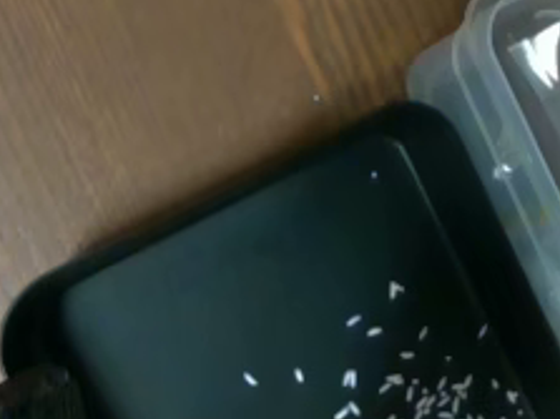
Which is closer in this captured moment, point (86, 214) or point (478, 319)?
point (86, 214)

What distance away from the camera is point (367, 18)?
1.229 feet

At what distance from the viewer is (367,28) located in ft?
1.229

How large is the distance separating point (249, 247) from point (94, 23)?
0.111 meters

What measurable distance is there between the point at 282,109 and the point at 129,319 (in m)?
0.106

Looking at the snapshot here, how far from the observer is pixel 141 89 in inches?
13.89

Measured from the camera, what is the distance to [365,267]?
0.370m

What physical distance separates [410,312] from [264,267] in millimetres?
70

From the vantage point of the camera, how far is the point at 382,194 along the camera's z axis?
37.3cm

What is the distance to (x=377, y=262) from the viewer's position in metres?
0.372

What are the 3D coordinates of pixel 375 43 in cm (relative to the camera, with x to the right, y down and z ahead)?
(4.4, -7.7, 37.5)

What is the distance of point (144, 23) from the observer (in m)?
0.354

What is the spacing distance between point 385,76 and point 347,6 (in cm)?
3.7

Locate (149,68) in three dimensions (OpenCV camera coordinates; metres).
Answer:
(-0.052, -0.059, 0.354)

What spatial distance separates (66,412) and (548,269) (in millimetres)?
255

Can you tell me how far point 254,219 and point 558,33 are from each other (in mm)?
178

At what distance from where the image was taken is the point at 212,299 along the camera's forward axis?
0.356 meters

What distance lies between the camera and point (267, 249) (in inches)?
14.22

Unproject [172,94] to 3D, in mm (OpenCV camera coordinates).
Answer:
(-43, -49, 355)
